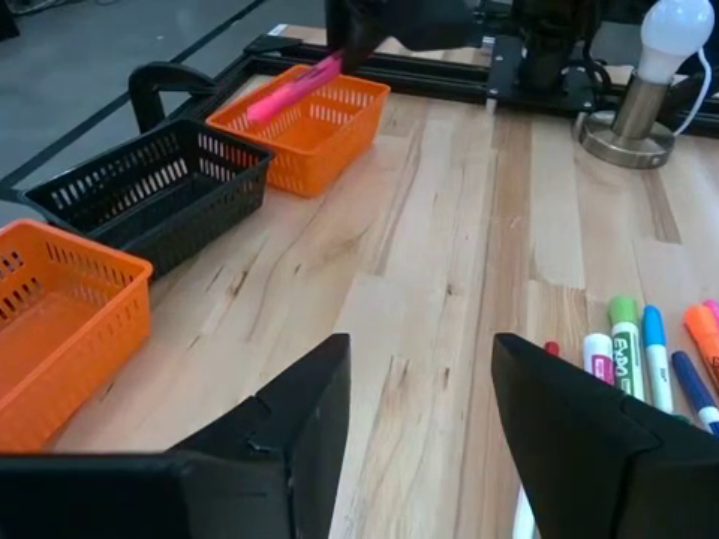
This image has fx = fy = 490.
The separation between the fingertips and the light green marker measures 11.1 inches.
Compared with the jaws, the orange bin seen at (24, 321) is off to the left.
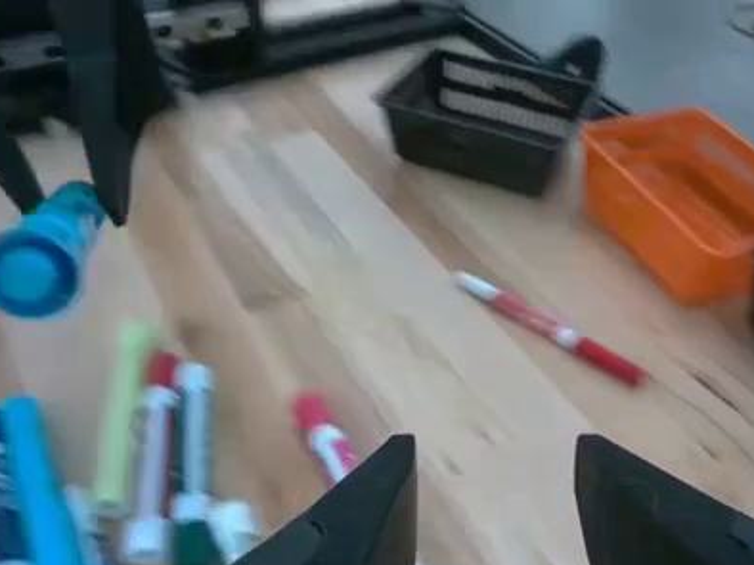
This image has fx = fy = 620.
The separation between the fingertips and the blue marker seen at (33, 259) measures 3.8 inches.
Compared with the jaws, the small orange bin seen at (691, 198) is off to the right.
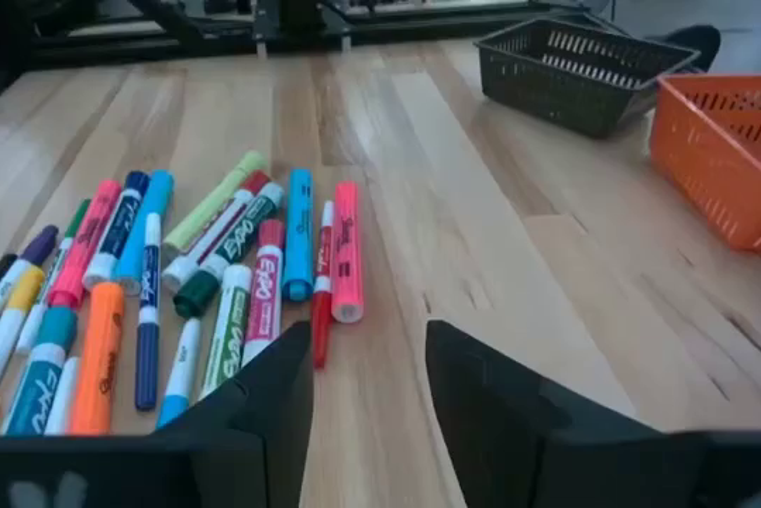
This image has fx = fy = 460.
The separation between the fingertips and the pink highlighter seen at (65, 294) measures 9.0 inches.
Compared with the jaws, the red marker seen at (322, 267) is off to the left.
